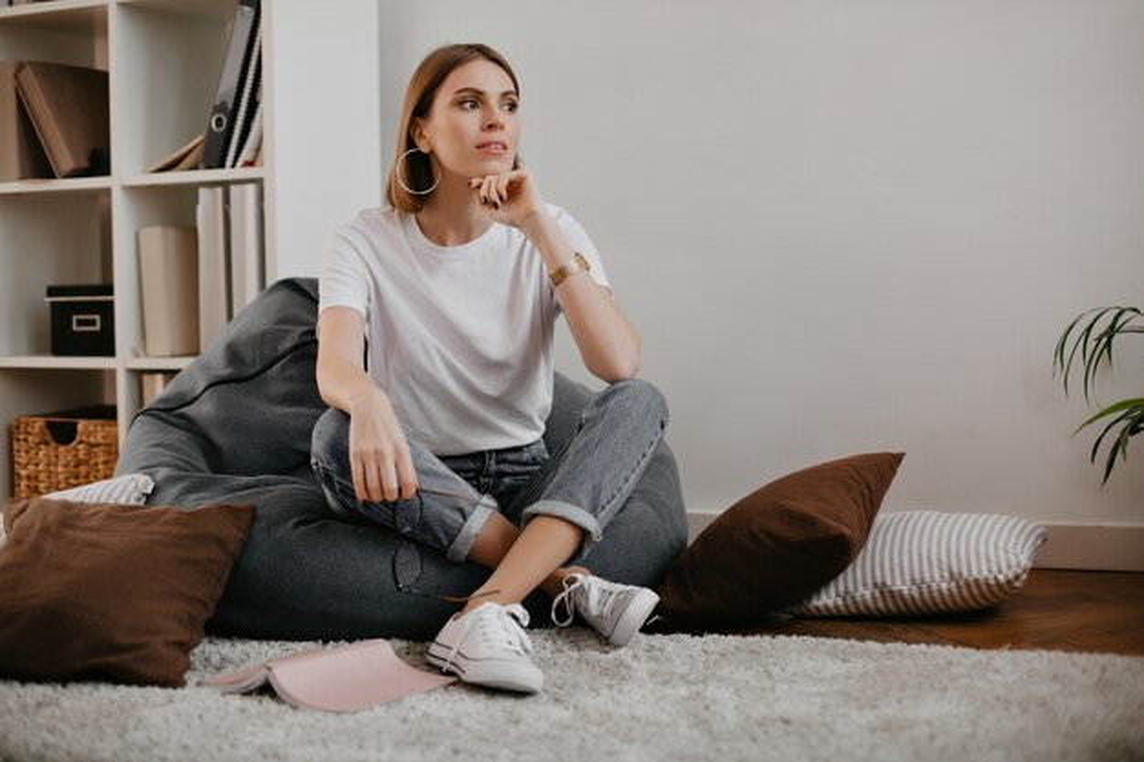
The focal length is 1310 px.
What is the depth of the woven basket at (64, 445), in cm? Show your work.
Opposite edges: (10, 450), (118, 450)
True span ~ 27.1 cm
Apparent span = 118 - 10 = 108 px
Distance from the camera = focal length * true span / apparent span = 1310 * 27.1 / 108 = 328.7 cm
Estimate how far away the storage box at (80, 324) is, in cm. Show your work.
Opposite edges: (80, 283), (80, 356)
True span ~ 18.2 cm
Apparent span = 356 - 283 = 73 px
Distance from the camera = focal length * true span / apparent span = 1310 * 18.2 / 73 = 326.6 cm
